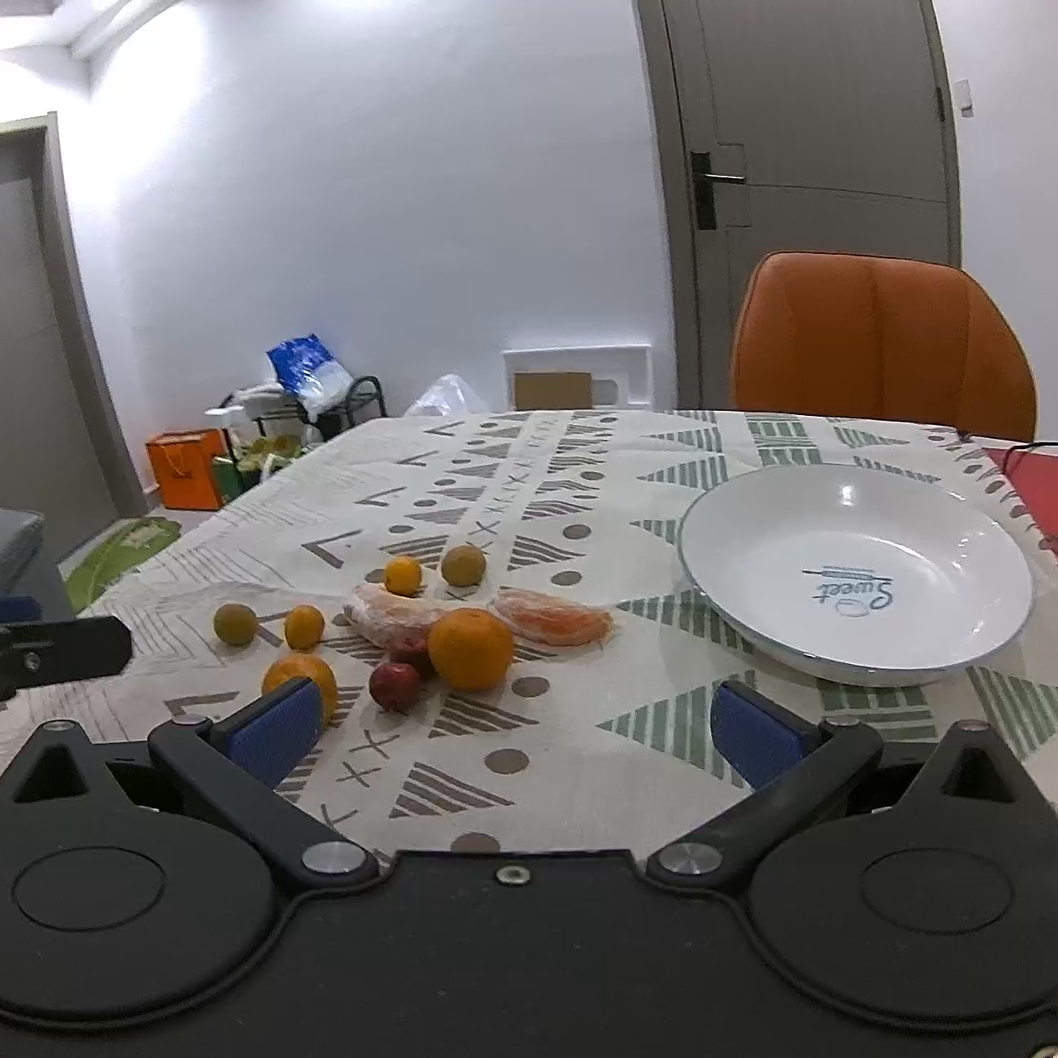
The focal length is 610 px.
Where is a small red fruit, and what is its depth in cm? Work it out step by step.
Pixel: (395, 684)
Edge pixels: (368, 682), (420, 690)
Apparent size = sqrt((420 - 368)**2 + (690 - 682)**2) = 53 px
Actual size ~ 2.5 cm
Depth = focal length * actual size / apparent size = 610 * 2.5 / 53 = 28.8 cm
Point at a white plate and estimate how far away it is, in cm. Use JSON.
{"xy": [873, 578], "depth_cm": 30.7}
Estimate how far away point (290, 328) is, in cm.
202.7
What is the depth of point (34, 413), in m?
1.99
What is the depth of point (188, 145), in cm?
174.0
